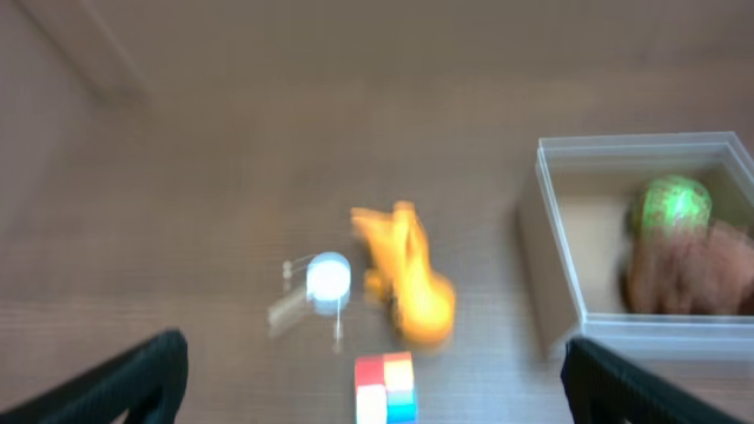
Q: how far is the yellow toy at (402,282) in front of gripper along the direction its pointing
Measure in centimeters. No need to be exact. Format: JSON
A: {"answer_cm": 23}
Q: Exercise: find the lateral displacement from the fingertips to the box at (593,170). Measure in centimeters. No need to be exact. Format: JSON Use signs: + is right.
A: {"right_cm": 23}
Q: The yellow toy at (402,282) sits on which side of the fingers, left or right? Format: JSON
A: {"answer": "right"}
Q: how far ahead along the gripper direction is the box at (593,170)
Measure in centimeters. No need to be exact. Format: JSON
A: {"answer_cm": 32}
